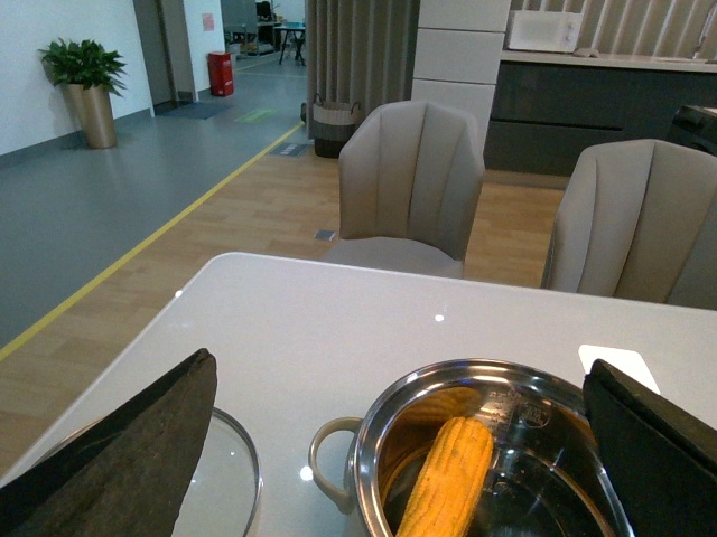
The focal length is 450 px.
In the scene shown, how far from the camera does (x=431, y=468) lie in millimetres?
373

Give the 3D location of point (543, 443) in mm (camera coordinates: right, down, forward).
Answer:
(165, 150, 394)

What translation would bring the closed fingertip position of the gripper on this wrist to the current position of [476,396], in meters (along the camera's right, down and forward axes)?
(0.098, 0.088, 0.300)

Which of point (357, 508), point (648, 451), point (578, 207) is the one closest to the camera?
point (648, 451)

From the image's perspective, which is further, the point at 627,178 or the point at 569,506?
the point at 627,178

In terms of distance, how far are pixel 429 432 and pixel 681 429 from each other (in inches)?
13.84

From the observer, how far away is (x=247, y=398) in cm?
56.1

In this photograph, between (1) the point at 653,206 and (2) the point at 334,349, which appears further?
(1) the point at 653,206

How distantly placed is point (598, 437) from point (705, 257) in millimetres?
1264

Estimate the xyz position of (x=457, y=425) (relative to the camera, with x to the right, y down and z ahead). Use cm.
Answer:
(8.9, 13.5, 39.9)

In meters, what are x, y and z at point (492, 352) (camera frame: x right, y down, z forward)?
(0.198, 0.115, 0.656)

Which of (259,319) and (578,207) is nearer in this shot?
(259,319)

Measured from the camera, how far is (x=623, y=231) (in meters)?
1.112

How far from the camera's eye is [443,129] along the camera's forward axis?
1.439 m

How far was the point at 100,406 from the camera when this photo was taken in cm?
54.3

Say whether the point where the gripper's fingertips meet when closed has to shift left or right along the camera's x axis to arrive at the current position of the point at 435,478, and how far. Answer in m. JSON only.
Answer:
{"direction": "right", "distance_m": 0.054}

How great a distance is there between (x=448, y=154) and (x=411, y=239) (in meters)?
0.335

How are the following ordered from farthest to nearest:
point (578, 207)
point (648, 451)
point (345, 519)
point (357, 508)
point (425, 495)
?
point (578, 207), point (345, 519), point (425, 495), point (357, 508), point (648, 451)

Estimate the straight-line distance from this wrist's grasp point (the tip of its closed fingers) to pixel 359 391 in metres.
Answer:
0.497

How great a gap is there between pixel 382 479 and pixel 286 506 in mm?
136

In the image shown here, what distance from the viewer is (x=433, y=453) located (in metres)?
0.389

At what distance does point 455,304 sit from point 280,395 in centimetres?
33.7

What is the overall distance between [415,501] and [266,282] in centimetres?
51.7

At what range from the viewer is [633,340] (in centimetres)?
69.0

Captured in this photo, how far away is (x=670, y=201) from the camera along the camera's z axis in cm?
108.1

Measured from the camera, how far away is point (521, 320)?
0.724m

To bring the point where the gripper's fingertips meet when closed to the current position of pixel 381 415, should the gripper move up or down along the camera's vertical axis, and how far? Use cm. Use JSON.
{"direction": "down", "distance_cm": 9.3}
